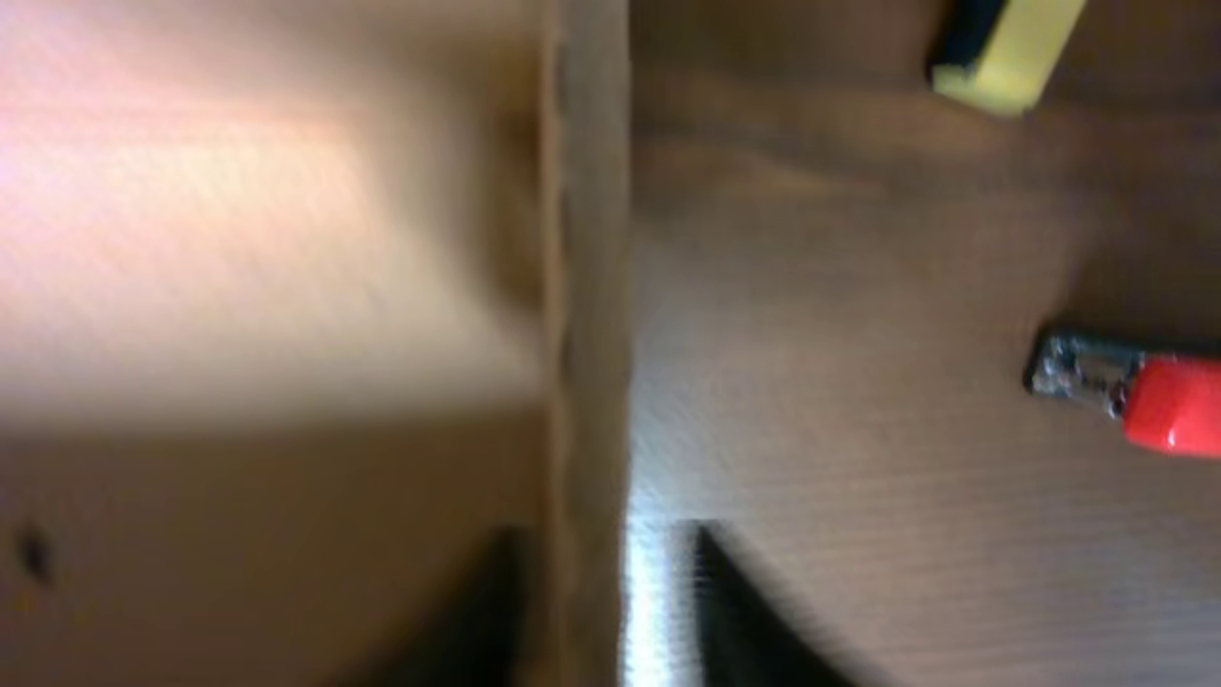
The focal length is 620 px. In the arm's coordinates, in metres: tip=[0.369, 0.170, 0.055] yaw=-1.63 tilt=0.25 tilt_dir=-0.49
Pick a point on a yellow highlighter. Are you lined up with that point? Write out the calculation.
Yellow highlighter: at (1006, 37)
Going straight down, the gripper lands at: (578, 425)
Gap right in the picture: about 0.091 m
Gap up in the picture: about 0.091 m
Picture right, in the arm's axes = (cos(yaw), sin(yaw)) = (cos(-1.63), sin(-1.63)) = (-0.059, -0.998)
Picture up, in the arm's axes = (-sin(yaw), cos(yaw)) = (0.998, -0.059)
Move = gap right * picture right + gap up * picture up = 0.091 * (-0.059, -0.998) + 0.091 * (0.998, -0.059) = (0.085, -0.096) m
Target = tip + move = (0.369, 0.170) + (0.085, -0.096) = (0.454, 0.074) m
Length of the move = sqrt(0.085^2 + (-0.096)^2) = 0.128 m
Lined up (within 0.02 m)? 0.128 >= 0.02, so no
